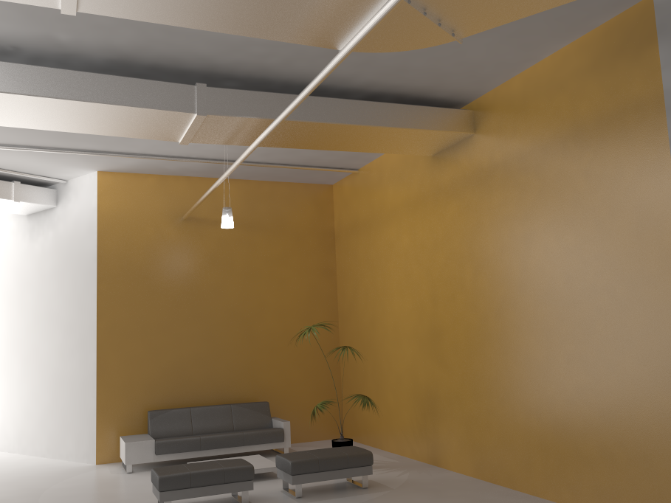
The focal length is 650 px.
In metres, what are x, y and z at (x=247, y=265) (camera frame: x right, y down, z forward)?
(-1.49, 0.23, 11.09)

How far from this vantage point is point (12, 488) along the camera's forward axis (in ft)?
27.2

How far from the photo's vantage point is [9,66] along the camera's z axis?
19.5ft

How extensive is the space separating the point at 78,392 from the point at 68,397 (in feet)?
0.98

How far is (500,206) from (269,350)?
5170 mm

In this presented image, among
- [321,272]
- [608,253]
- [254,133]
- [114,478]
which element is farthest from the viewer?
[321,272]

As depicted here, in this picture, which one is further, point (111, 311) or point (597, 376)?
point (111, 311)

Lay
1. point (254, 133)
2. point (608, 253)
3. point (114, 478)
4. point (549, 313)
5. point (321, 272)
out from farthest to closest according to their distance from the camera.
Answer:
point (321, 272), point (114, 478), point (254, 133), point (549, 313), point (608, 253)

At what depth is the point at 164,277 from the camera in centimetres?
1051

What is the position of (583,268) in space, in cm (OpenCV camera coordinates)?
(236, 17, 624)

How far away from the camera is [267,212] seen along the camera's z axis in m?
11.4

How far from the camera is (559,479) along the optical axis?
6.49 meters

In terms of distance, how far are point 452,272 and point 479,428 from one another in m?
1.92

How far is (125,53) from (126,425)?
6.00m

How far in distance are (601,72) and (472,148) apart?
6.79 feet

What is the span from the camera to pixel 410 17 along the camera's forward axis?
4.97 meters

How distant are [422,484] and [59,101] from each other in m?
5.65

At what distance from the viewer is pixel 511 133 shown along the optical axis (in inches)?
285

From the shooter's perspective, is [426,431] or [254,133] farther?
[426,431]

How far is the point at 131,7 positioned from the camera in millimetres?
4654

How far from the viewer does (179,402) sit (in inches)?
407

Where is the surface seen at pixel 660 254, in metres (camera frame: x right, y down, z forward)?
(2.70, 0.03, 5.45)

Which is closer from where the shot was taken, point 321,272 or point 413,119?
point 413,119
